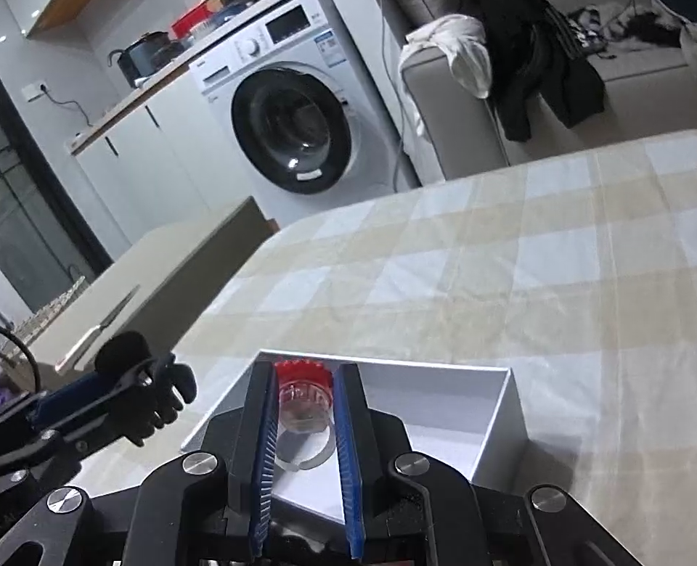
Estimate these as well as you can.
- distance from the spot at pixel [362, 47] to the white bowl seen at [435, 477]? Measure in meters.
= White bowl not visible
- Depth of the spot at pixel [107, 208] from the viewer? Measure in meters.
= 2.25
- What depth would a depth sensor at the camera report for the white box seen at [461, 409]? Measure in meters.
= 0.24
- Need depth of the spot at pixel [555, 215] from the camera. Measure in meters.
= 0.39
